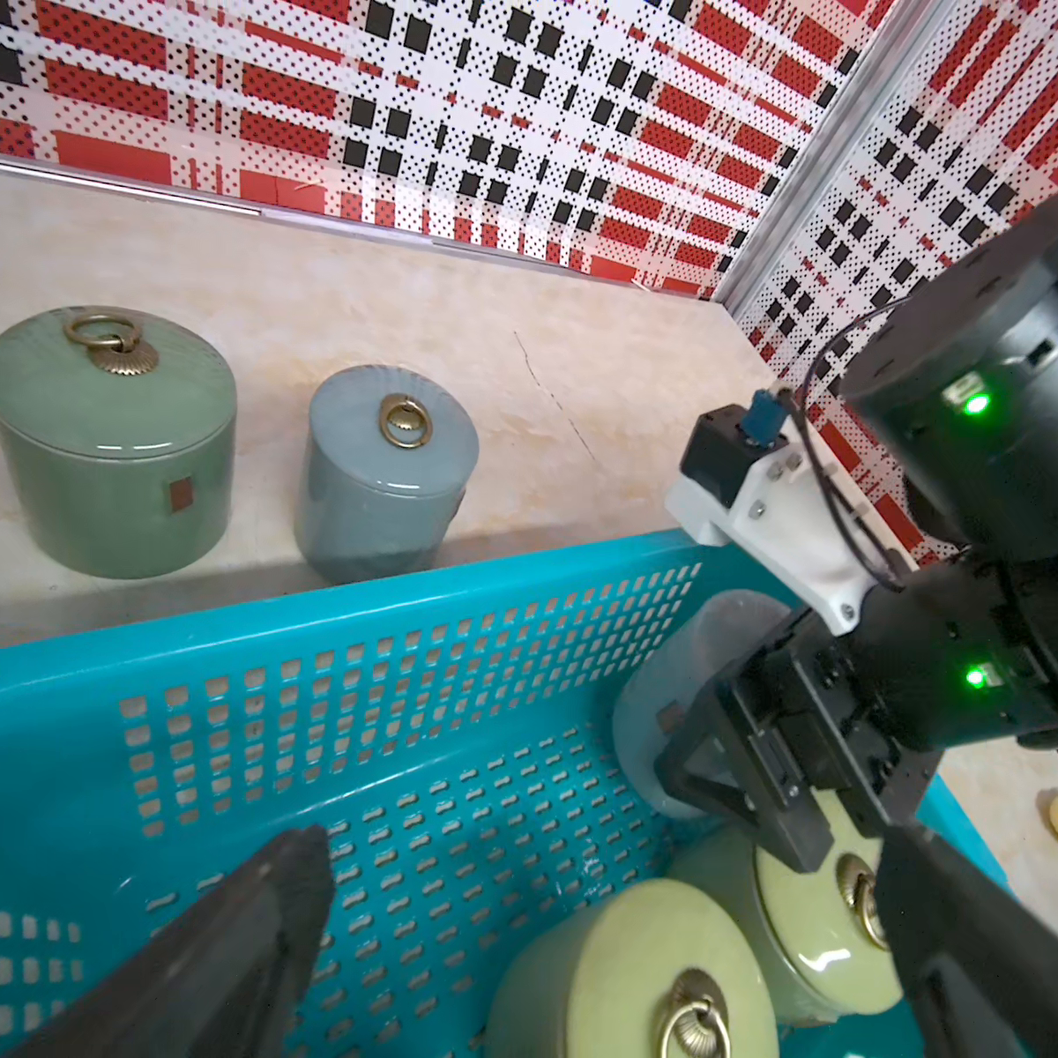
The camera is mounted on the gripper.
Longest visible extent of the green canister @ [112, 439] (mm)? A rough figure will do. About 112 mm.
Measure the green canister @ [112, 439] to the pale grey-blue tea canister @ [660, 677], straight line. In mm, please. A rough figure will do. About 244 mm.
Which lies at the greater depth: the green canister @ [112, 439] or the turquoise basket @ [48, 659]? The green canister.
